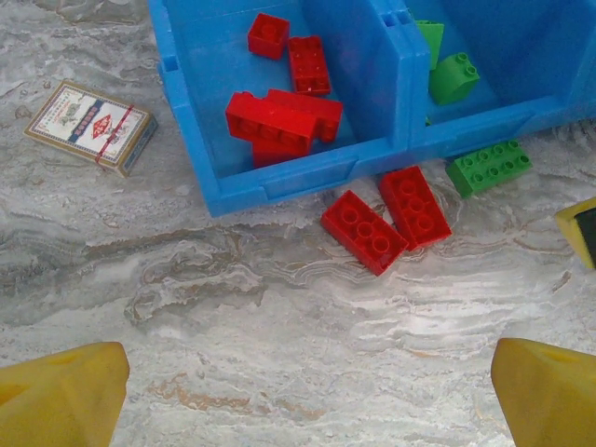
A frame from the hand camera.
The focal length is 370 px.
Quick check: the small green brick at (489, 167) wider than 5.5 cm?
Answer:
no
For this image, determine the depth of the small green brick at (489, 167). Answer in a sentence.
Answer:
Relative to the camera, the small green brick at (489, 167) sits at a depth of 31.0 cm.
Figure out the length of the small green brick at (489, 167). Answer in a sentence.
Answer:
The overall length of the small green brick at (489, 167) works out to 6.7 cm.
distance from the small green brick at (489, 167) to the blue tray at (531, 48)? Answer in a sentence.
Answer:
The small green brick at (489, 167) and the blue tray at (531, 48) sit about 10.5 cm from each other.
